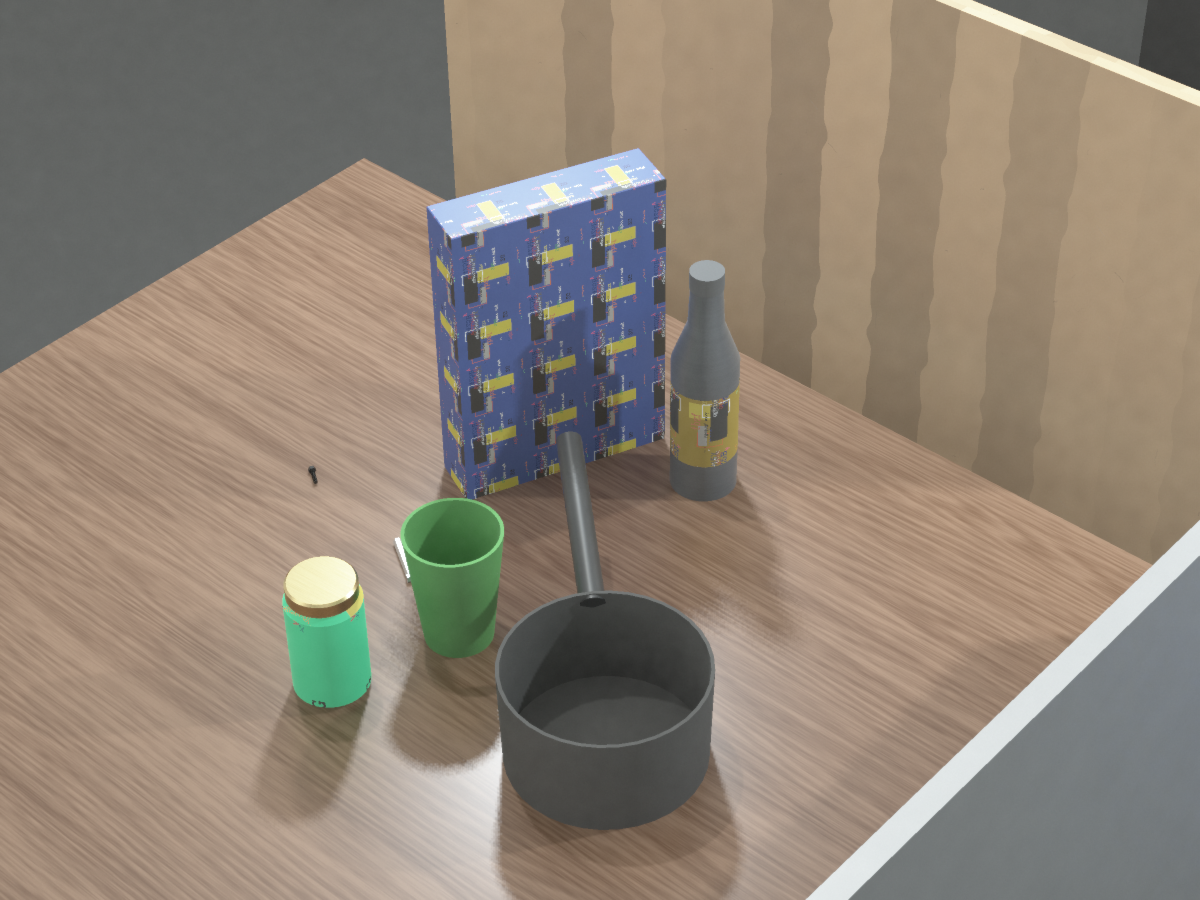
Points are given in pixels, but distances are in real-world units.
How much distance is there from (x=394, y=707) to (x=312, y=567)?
13.8cm

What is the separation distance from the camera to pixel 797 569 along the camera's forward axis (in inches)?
83.98

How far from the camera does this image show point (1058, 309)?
2.256 meters

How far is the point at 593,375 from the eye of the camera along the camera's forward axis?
2.181 meters

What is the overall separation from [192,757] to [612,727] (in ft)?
1.100

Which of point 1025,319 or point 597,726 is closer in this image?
point 597,726

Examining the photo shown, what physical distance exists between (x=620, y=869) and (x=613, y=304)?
0.514 m

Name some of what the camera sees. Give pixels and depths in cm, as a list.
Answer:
- jar (326, 632): 195.2 cm
- bottle (704, 393): 212.2 cm

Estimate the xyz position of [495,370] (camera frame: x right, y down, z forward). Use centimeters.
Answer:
(-9.0, -6.8, 212.7)

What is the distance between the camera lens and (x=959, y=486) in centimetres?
221.3

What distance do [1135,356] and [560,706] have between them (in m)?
0.626

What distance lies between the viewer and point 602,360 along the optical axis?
2175 mm

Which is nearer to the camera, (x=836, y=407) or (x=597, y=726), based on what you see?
(x=597, y=726)

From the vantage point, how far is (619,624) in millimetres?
1996

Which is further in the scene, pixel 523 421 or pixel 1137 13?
pixel 1137 13

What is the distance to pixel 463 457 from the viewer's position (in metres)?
2.175

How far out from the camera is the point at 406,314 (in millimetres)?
2416

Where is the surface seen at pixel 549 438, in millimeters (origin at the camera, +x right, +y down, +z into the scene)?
(-45, -10, 2203)
